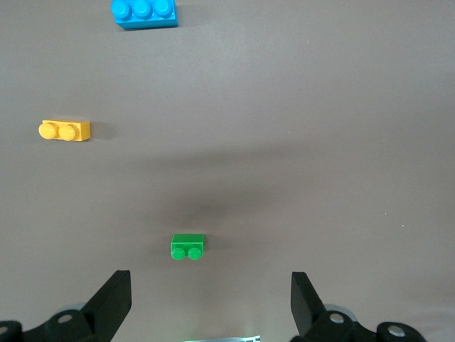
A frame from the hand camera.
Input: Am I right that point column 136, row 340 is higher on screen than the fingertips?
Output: no
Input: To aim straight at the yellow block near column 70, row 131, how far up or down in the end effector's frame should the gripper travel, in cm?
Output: 10.7 centimetres up
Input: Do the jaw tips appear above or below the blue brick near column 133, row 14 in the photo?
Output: below
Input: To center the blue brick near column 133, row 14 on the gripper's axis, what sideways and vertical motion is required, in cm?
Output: 13.9 centimetres left, 28.5 centimetres up
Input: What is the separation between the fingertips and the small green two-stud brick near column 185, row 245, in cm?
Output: 39.6 centimetres
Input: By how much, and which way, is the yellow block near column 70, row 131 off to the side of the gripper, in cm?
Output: 25.4 centimetres left
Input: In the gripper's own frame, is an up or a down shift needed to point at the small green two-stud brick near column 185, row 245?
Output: down
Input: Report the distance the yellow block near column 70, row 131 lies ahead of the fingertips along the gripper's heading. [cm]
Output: 29.8 centimetres
